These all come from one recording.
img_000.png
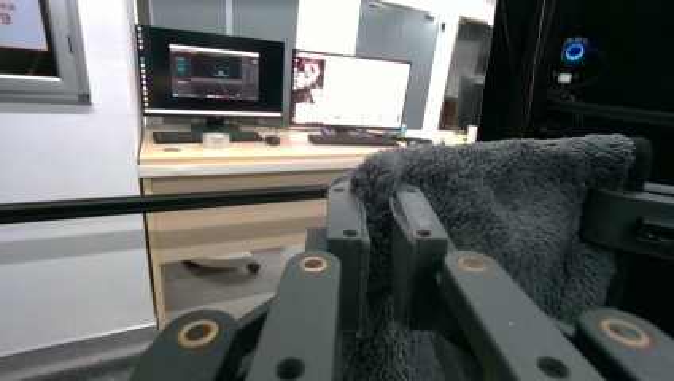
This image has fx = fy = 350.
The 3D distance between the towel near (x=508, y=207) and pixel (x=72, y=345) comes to 1.557 m.
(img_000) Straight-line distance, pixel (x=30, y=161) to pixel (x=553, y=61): 1.773 m.
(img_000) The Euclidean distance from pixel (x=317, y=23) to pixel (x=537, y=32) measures 3.512 m.
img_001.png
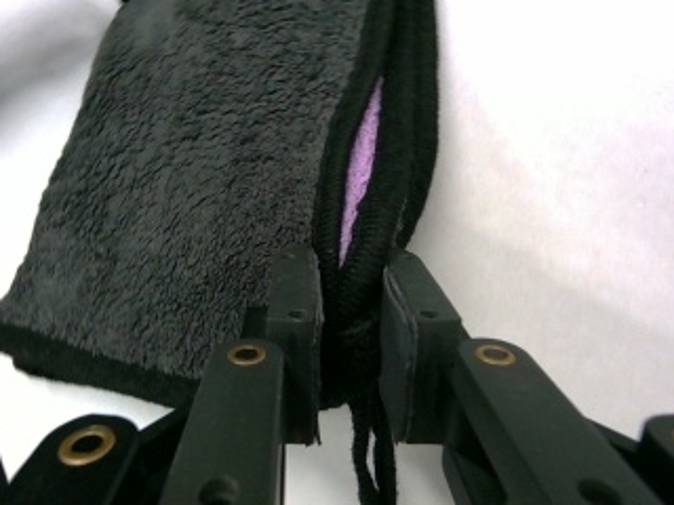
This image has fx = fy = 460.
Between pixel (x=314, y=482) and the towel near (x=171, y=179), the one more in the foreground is pixel (x=314, y=482).
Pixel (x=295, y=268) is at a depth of 0.094 m.
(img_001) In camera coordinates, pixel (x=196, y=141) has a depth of 0.163 m.
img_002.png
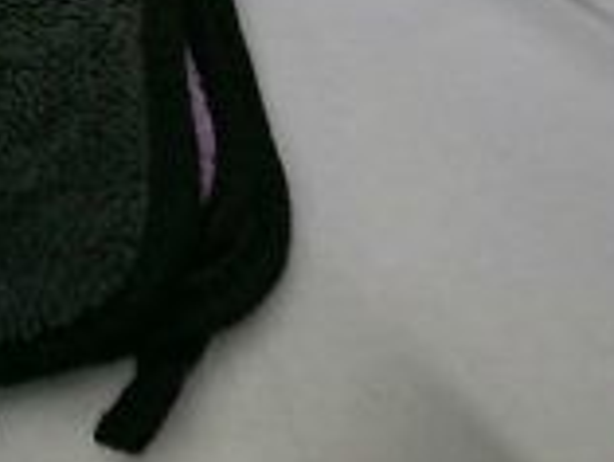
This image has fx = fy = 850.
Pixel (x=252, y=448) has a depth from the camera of 0.153 m.
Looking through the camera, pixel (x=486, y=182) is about 0.179 m away.
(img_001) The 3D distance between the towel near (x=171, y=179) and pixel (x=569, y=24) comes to 0.145 m.
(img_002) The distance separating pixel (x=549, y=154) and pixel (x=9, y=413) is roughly 0.121 m.
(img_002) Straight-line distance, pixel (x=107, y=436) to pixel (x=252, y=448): 0.026 m.
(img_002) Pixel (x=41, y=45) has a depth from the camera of 0.189 m.
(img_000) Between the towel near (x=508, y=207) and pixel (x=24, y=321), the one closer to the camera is the towel near (x=508, y=207).
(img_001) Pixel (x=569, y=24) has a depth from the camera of 0.157 m.
